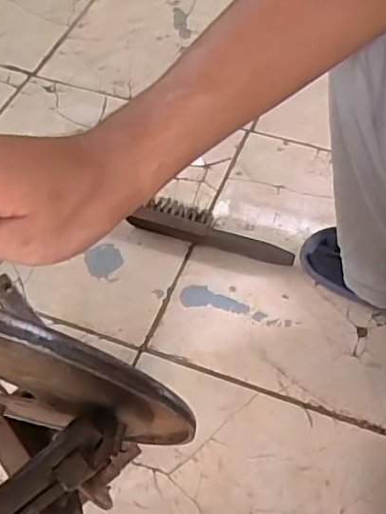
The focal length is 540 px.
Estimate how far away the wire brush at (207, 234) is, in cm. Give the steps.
Edges: (135, 210), (295, 257)
Real span parallel to the image plane ≈ 23.5 cm
Span in pixels = √((295 - 135)² + (257 - 210)²) = 167 px
Depth = focal length × real span / span in pixels = 540 × 23.5 / 167 = 76.0 cm
